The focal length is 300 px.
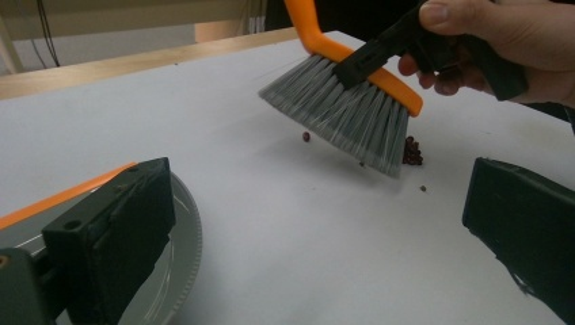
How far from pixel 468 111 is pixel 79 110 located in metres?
0.51

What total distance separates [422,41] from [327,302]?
0.20 m

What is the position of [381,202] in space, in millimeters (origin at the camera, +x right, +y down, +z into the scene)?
(85, 36, 264)

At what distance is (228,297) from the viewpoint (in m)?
0.18

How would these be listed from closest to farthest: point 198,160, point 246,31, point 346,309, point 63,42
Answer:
1. point 346,309
2. point 198,160
3. point 63,42
4. point 246,31

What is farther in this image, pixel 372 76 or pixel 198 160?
pixel 198 160

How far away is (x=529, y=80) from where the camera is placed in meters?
0.23

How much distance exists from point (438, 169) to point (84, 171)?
33.7 centimetres

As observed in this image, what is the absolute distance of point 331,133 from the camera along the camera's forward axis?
253 mm

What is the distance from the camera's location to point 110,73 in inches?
15.74

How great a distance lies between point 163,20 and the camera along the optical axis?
1416mm

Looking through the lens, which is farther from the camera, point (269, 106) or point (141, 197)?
point (269, 106)

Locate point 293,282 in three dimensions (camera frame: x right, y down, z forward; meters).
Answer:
(0.004, 0.079, 0.195)

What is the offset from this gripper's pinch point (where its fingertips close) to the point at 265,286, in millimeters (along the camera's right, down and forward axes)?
(-24, 73, 76)

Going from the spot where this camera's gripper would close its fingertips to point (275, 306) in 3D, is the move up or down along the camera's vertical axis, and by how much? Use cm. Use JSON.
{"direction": "down", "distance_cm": 8.1}

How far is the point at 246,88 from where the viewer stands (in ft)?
1.28

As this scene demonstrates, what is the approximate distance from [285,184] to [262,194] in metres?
0.02

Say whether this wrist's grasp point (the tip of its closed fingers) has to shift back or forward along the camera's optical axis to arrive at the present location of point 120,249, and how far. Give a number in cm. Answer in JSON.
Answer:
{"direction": "back", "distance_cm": 5.1}

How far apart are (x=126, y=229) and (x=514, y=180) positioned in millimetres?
97

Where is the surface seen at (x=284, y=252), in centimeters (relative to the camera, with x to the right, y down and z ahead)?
(-0.2, 6.4, 21.1)

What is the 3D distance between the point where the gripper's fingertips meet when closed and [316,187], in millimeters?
155

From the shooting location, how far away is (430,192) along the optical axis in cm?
28.4

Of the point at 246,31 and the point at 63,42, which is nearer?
the point at 63,42

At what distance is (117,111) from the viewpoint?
31.1cm

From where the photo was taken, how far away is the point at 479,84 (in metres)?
0.27

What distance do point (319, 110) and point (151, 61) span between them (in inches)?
12.89

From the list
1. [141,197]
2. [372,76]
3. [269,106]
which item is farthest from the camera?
[269,106]
